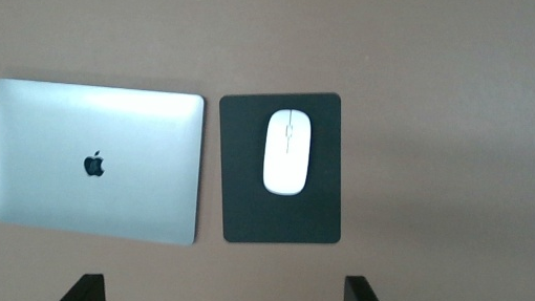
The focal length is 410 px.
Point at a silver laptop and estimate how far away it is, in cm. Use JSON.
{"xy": [95, 159], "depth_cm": 57.4}
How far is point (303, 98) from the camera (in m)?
0.551
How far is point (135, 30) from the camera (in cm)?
56.1
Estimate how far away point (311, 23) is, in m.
0.541
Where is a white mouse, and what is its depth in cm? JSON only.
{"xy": [290, 127], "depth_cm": 53.7}
